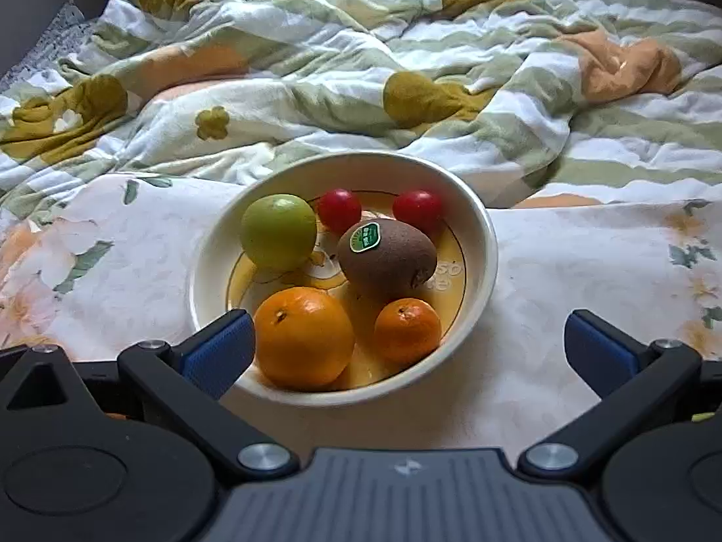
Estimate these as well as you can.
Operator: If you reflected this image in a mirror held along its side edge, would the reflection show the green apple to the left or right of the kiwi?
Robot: right
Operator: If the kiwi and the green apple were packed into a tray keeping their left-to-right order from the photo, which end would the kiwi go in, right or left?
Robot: right
